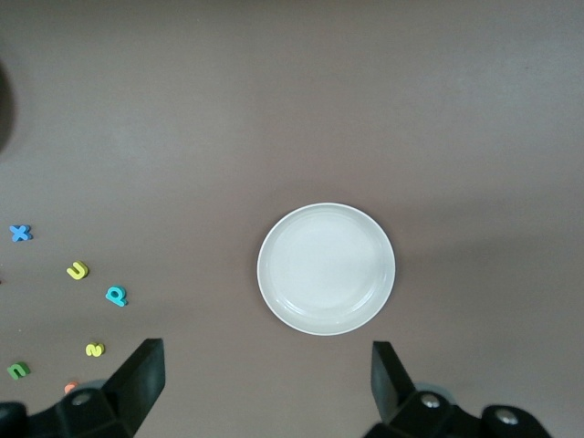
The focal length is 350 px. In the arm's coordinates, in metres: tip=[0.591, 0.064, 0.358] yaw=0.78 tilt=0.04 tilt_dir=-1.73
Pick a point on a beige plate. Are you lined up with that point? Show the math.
Beige plate: at (326, 268)
Where the gripper would land: (291, 227)
Error right in the picture ≈ 0.051 m
Error up in the picture ≈ -0.063 m
Picture right, in the arm's axes = (cos(yaw), sin(yaw)) = (cos(0.78), sin(0.78)) = (0.711, 0.703)
Picture up, in the arm's axes = (-sin(yaw), cos(yaw)) = (-0.703, 0.711)
Move = error right · picture right + error up · picture up = 0.051 · (0.711, 0.703) + (-0.063) · (-0.703, 0.711) = (0.081, -0.009) m
New position = tip + move = (0.591, 0.064) + (0.081, -0.009) = (0.672, 0.055) m
Distance to move = √(0.081² + (-0.009)²) = 0.081 m
Lined up (within 0.02 m)? 0.081 ≥ 0.02, so no
